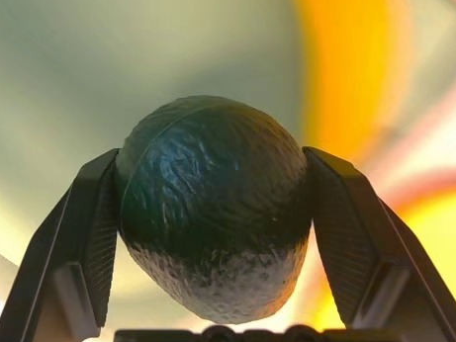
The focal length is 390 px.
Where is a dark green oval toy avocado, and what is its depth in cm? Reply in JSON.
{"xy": [215, 217], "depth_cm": 9.4}
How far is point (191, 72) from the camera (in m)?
0.178
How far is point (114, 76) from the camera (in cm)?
17.0
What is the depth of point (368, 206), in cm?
9.3
